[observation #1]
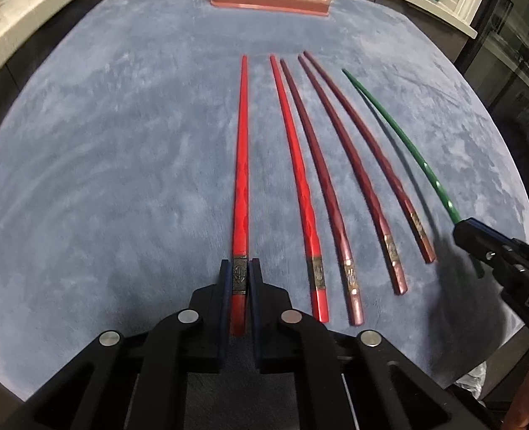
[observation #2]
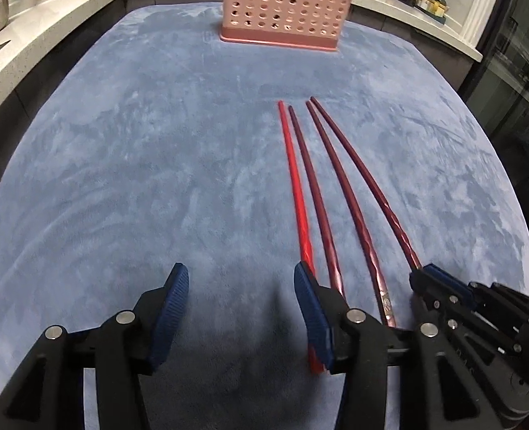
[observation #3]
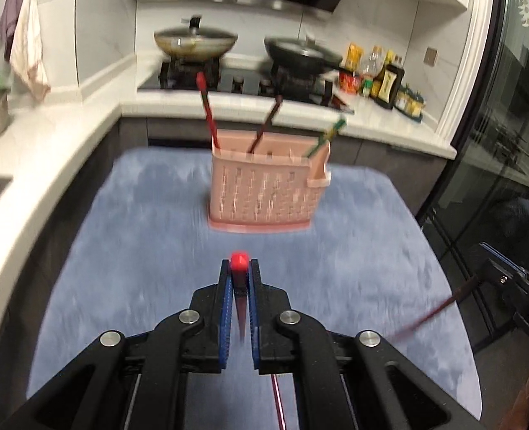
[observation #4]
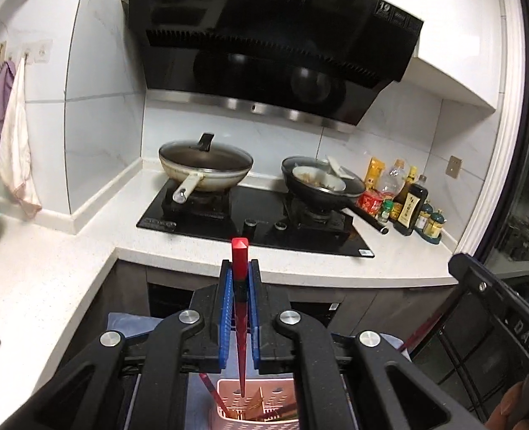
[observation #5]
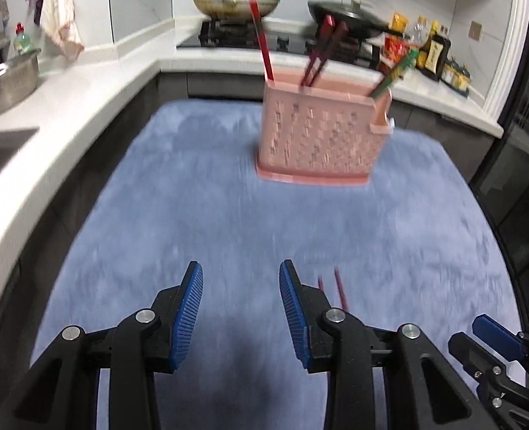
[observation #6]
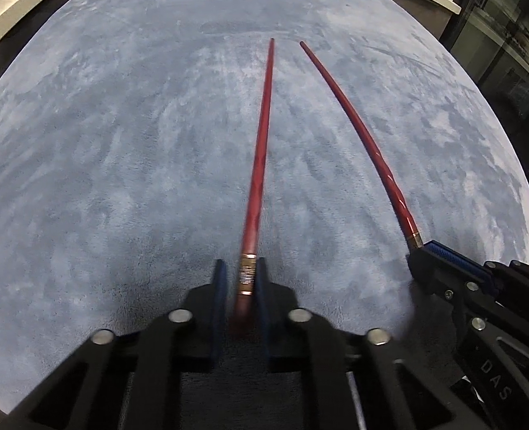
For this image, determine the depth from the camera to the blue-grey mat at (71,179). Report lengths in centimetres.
12.8

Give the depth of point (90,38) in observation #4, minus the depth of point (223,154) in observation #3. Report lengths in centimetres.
9.1

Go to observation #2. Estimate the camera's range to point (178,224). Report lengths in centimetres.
17.3

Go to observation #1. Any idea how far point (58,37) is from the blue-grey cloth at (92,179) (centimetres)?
41.1

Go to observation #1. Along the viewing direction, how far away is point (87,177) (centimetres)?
14.7

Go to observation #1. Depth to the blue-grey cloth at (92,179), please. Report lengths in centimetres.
14.8

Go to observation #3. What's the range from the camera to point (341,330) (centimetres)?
33.3

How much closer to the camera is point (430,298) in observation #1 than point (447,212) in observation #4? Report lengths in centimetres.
88.0

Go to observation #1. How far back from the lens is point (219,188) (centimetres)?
16.0

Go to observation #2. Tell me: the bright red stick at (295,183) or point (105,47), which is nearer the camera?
bright red stick at (295,183)

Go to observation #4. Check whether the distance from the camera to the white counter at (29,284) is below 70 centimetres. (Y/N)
Y

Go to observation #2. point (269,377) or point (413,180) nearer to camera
point (269,377)

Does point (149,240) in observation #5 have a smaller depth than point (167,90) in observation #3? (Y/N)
Y

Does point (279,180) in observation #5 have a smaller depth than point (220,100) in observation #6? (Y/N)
N

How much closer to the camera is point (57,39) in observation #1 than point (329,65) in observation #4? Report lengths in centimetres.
48.9

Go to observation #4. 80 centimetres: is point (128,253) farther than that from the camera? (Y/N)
N

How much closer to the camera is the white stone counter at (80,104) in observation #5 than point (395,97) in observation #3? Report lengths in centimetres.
62.8

